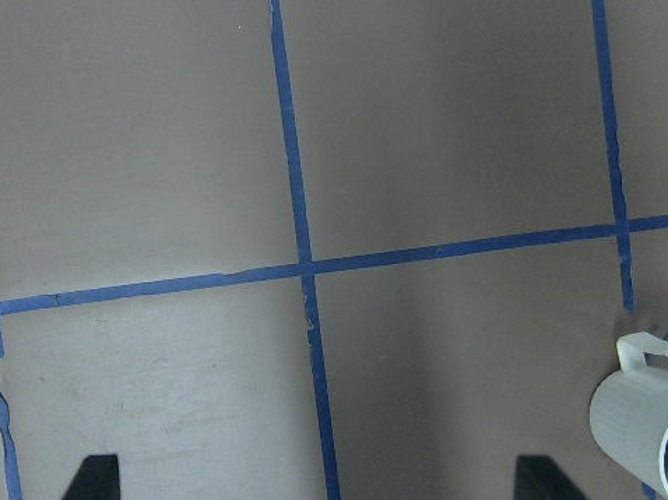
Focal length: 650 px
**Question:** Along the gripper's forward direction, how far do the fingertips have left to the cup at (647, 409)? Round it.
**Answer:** 26 centimetres

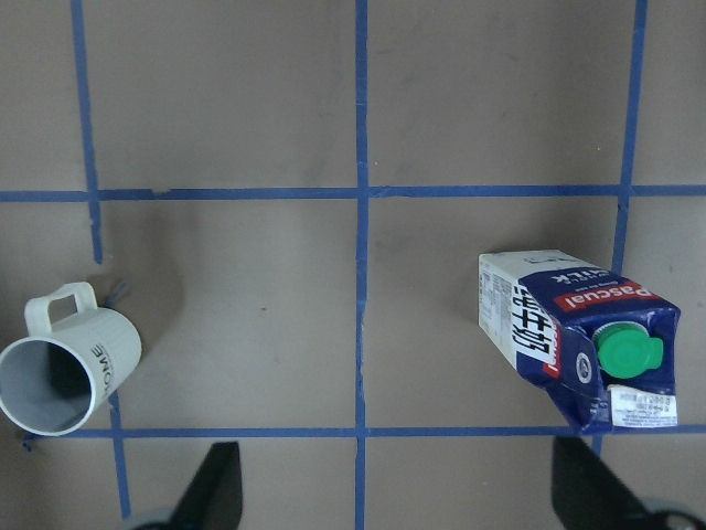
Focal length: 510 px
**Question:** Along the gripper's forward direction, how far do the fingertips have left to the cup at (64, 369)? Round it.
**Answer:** 31 centimetres

